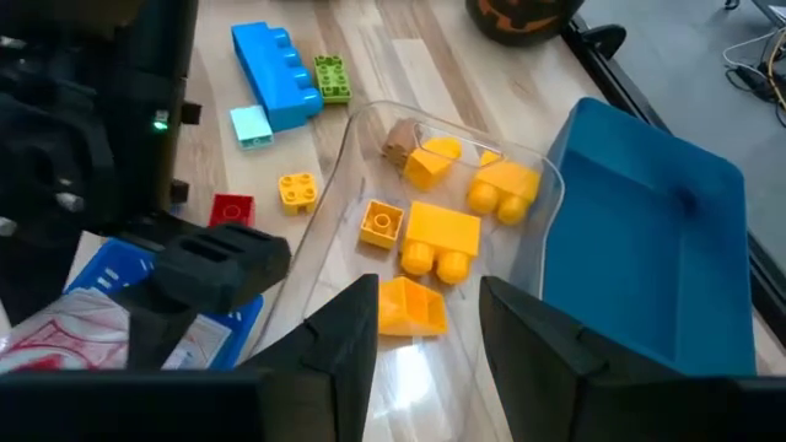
**Question:** What's the horizontal offset of the small blue basket near (118, 268) from the tool tip in this view?
1. right: 0.199m
2. left: 0.199m
**Answer:** 2

**Question:** The yellow brick near (383, 219) sits on which side of the fingers, left or right?
1. right
2. left
**Answer:** 2

**Question:** Work out how far the small blue basket near (118, 268) is from the camera's viewpoint.
1. 0.271m
2. 0.582m
3. 0.854m
4. 0.397m
**Answer:** 1

**Question:** How far does the camera sit from the yellow brick near (383, 219)?
1. 0.352m
2. 0.658m
**Answer:** 1

